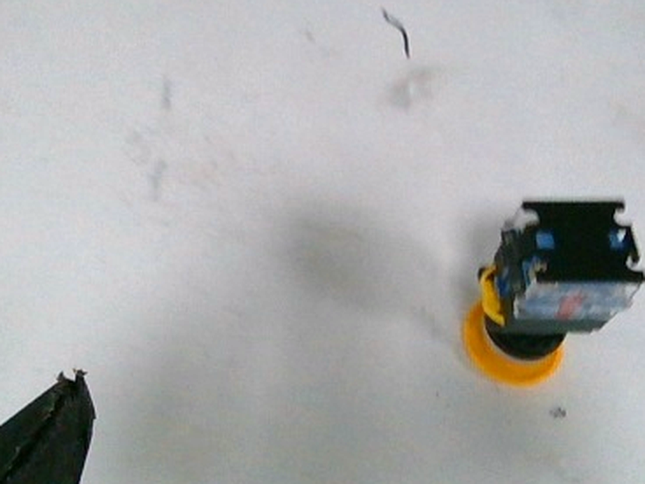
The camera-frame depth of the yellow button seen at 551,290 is 22.7 centimetres.
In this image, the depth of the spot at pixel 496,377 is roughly 29.6 centimetres.
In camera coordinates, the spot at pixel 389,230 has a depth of 34.2 centimetres.
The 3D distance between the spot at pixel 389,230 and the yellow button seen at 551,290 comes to 12.4 centimetres.
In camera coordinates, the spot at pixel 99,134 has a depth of 36.6 centimetres.
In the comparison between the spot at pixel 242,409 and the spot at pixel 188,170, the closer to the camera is the spot at pixel 242,409.
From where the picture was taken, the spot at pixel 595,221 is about 23.6 centimetres away.
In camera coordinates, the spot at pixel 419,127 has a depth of 38.6 centimetres.
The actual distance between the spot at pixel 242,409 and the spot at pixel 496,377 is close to 10.7 centimetres.
